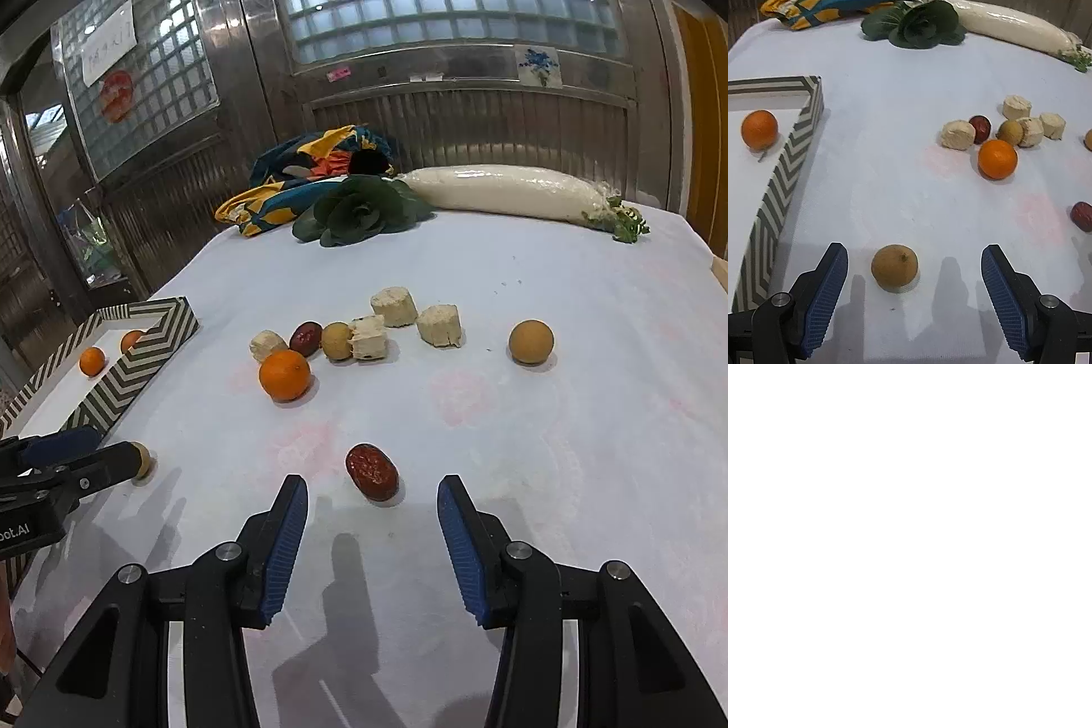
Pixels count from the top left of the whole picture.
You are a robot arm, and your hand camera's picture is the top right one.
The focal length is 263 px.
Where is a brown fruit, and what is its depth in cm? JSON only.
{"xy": [894, 267], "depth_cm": 13.1}
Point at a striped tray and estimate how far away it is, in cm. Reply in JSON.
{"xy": [797, 147], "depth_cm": 17.2}
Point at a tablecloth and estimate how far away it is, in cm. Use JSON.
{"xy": [900, 173], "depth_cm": 19.7}
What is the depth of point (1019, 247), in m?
0.169
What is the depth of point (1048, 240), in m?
0.174
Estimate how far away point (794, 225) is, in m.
0.159
